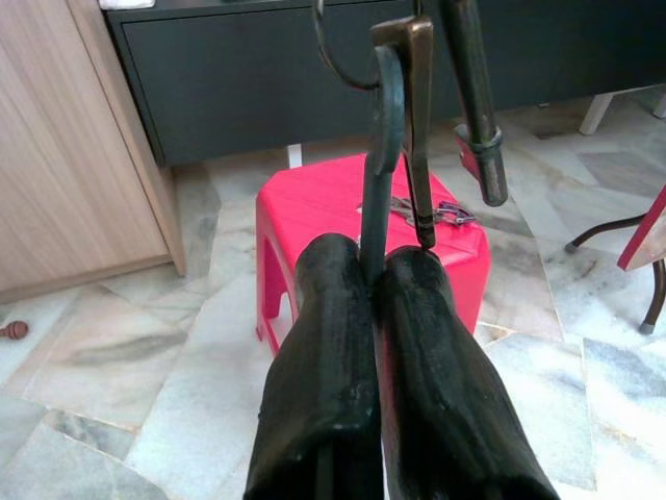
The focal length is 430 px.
Relative to the camera, the spot at pixel <498, 230> sits at a depth of 1.243 metres.
The additional distance from the camera to the spot at pixel <187, 254>, beyond the dark metal hook at <387, 116>, is 1.076 metres.
In camera coordinates, the spot at pixel <142, 267> has a depth of 1.049 metres.
The distance of the spot at pixel <187, 254> from the dark metal hook at <387, 116> is about 1.154 metres.
